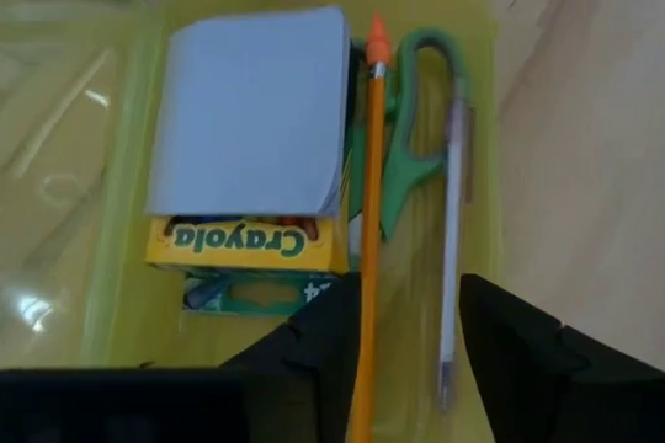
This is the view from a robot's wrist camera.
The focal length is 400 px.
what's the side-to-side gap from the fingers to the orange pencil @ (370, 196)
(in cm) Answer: Left by 1.4 centimetres.
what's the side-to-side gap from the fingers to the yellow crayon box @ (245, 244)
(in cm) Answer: Left by 6.2 centimetres.
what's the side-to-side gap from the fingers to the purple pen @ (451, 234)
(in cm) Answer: Right by 2.2 centimetres.
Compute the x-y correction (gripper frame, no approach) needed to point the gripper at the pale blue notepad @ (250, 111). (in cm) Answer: Left by 6.1 centimetres, up by 4.4 centimetres.
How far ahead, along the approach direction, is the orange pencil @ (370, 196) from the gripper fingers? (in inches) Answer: 2.9 inches.
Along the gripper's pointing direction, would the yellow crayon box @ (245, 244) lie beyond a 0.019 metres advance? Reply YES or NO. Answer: YES.
